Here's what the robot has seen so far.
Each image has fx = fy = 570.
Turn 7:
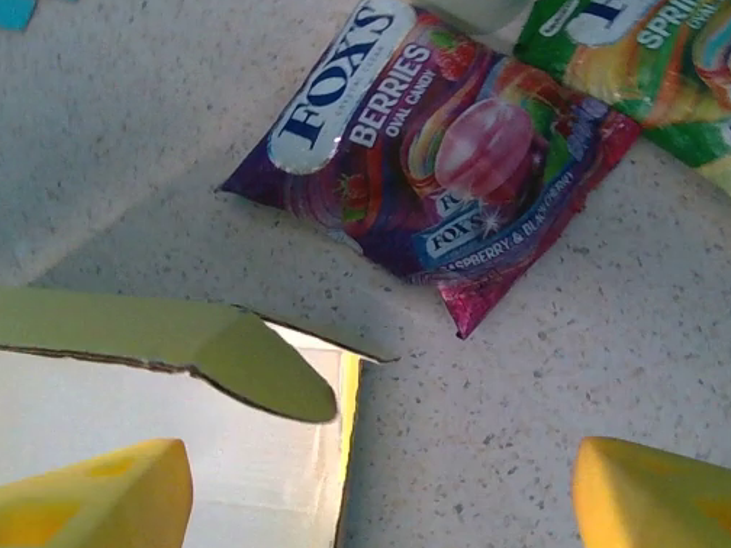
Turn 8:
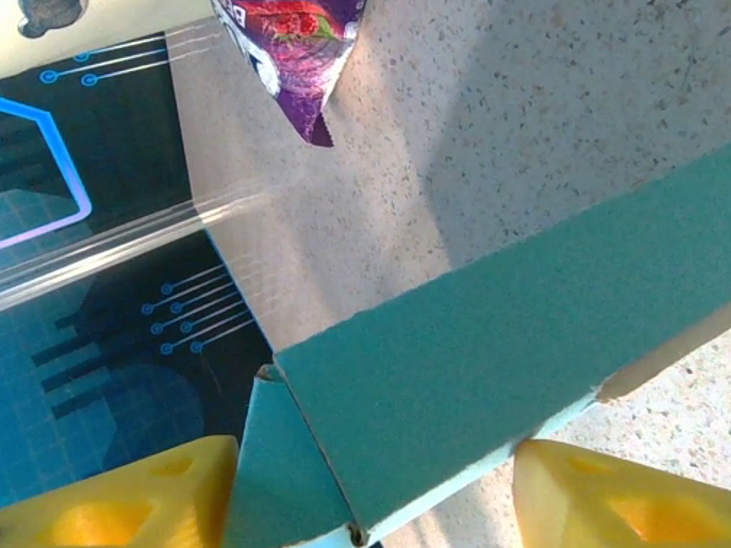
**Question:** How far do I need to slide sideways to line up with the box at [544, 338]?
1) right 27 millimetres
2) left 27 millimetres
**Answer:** 1)

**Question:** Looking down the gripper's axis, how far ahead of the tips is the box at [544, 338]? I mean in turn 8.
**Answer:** 9 millimetres

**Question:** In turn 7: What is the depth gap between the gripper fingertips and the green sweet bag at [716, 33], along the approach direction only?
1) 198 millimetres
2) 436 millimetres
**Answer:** 1)

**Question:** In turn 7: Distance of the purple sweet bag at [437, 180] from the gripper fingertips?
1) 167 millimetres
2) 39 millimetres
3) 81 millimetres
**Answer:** 1)

